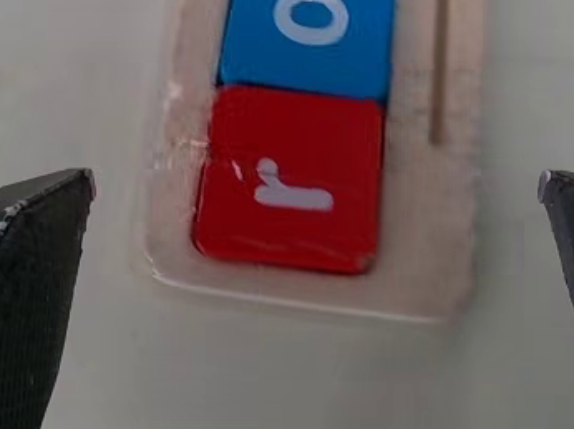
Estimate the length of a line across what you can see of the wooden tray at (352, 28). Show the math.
Physical size ≈ 6.1 cm
Endpoints: (174, 22), (482, 34)
Size in pixels = sqrt((482 - 174)^2 + (34 - 22)^2) = 308 px
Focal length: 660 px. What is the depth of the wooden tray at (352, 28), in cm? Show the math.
Depth = focal length * physical size / size in pixels = 660 * 6.1 / 308 = 13.1 cm
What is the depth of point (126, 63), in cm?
12.5
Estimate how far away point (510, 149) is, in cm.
12.4
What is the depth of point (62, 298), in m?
0.086
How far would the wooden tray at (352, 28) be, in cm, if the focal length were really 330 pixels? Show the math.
Depth = focal length * physical size / size in pixels = 330 * 6.1 / 308 = 6.5 cm
